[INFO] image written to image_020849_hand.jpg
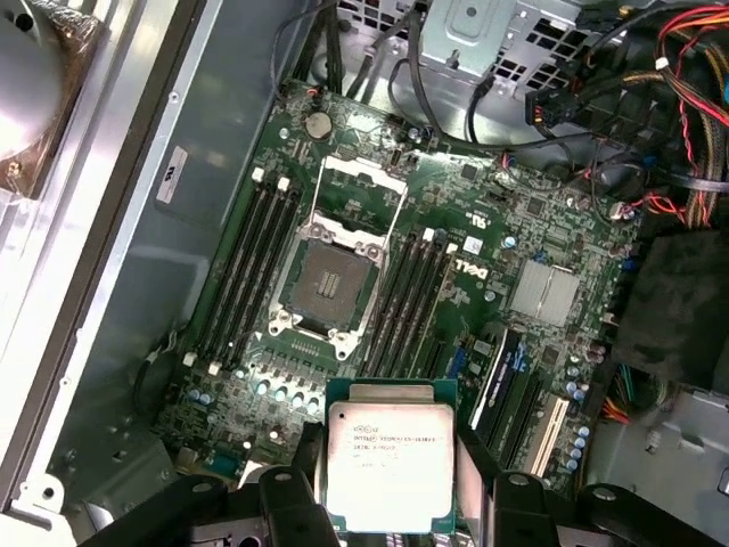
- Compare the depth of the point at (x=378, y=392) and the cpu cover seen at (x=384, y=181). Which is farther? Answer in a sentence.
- It would be the cpu cover seen at (x=384, y=181).
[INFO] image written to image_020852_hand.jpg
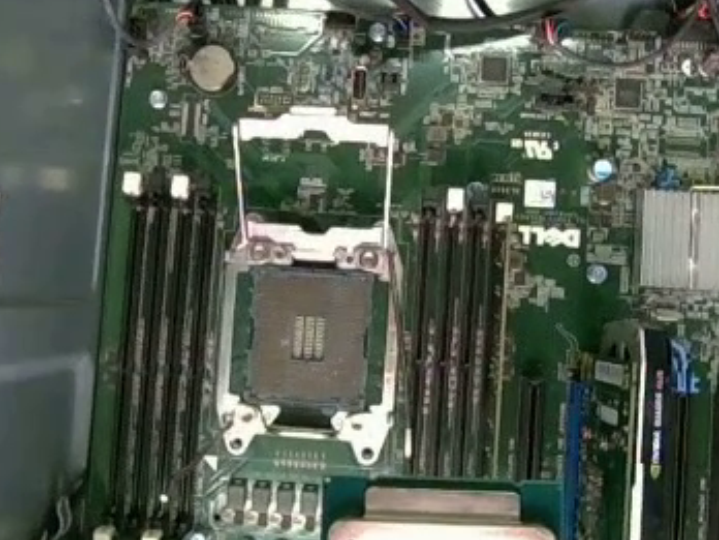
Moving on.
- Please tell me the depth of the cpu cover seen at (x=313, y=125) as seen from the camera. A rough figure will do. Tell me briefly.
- Roughly 307 millimeters from the viewpoint.
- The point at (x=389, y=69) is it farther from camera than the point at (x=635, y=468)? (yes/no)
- Yes.
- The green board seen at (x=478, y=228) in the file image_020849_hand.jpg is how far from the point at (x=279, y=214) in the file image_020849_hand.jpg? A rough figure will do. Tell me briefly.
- 156 millimeters
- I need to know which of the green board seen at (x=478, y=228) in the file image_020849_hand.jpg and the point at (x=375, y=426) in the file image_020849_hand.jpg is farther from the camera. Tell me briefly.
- The green board seen at (x=478, y=228) in the file image_020849_hand.jpg.
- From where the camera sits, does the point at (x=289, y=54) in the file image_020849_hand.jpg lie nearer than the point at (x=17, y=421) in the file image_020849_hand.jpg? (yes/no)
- No.
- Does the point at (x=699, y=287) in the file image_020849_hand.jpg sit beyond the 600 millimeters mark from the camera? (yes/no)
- No.
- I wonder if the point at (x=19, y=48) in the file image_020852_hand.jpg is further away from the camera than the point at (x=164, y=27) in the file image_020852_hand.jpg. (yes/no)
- No.
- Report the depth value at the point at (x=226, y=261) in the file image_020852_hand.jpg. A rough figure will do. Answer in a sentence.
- I'd estimate 352 millimeters.
